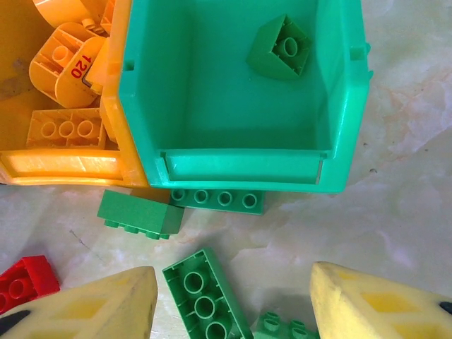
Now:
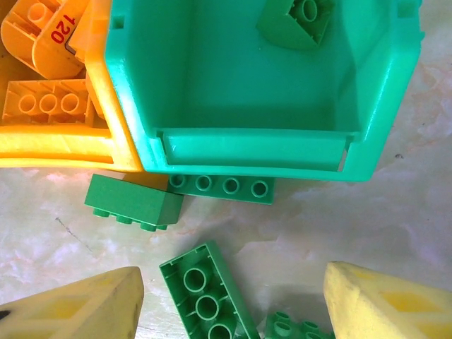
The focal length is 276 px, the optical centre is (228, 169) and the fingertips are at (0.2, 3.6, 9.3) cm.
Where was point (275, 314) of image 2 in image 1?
[266, 314]
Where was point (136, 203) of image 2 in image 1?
[142, 214]
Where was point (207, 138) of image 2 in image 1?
[203, 157]
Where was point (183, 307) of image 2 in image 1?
[184, 308]
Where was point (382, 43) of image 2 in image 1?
[341, 79]
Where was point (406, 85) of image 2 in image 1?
[362, 112]
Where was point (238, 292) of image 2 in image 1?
[232, 294]
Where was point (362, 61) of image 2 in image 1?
[331, 91]
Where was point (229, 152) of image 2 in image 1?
[223, 169]
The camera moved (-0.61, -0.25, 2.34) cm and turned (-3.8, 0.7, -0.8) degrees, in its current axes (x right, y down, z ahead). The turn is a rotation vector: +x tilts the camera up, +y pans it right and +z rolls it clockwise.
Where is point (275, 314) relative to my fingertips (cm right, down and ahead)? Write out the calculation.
Same point in image 1: (266, 314)
Lens distortion: small
With the camera's turn undone = (266, 314) rotated by (3.8, -0.7, 0.8) degrees = (260, 292)
Shift in y = 292 − 314 = -22 px
Pixels from centre = 292 − 169 = 123 px
Depth = (focal length × move down − pixels from centre × move ahead) ÷ shift = (276 × (-0.25) − 123 × 2.34) ÷ (-22) = (-69 − 287.82) ÷ (-22) = -356.82 ÷ (-22) = 16.2 cm
Right of the camera = (x − centre x) × depth ÷ focal length = (275 − 228) × 16.2 ÷ 276 = 2.8 cm
Down from the camera = (y − centre y) × depth ÷ focal length = (314 − 169) × 16.2 ÷ 276 = 8.5 cm
From the fingertips = (right, down, depth) − fingertips = (2.8, 8.5, 16.2) − (0.2, 3.6, 9.3) = (2.6, 4.9, 6.9) cm
Between the fingers? no
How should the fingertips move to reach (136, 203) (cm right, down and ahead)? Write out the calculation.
Same point in image 1: (142, 214)
Lens distortion: small
With the camera's turn undone = (142, 214) rotated by (3.8, -0.7, 0.8) degrees = (139, 194)
Shift in y = 194 − 203 = -9 px, too small to triangulate
Depth ≈ 15.5 cm
Right of the camera = (x − centre x) × depth ÷ focal length = (136 − 228) × 15.5 ÷ 276 = -5.2 cm
Down from the camera = (y − centre y) × depth ÷ focal length = (203 − 169) × 15.5 ÷ 276 = 1.9 cm
From the fingertips = (right, down, depth) − fingertips = (-5.2, 1.9, 15.5) − (0.2, 3.6, 9.3) = (-5.4, -1.7, 6.2) cm
Between the fingers? no
